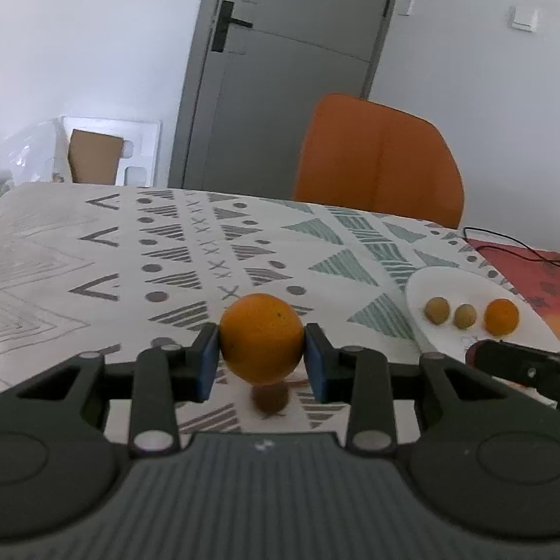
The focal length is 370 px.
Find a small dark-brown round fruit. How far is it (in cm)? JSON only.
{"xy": [438, 310], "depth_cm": 33.8}
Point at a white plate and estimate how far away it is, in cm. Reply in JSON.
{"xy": [457, 285], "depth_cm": 37.8}
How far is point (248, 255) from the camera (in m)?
0.38
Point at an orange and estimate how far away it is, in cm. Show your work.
Position in the image: (260, 328)
Opposite edges: (261, 294), (261, 384)
Size in the image = 384 - 294 = 90 px
Physical size ≈ 3.6 cm
Distance from the camera = focal length × physical size / size in the image = 370 × 3.6 / 90 = 14.8 cm
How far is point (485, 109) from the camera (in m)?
1.03
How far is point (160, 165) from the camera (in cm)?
164.7
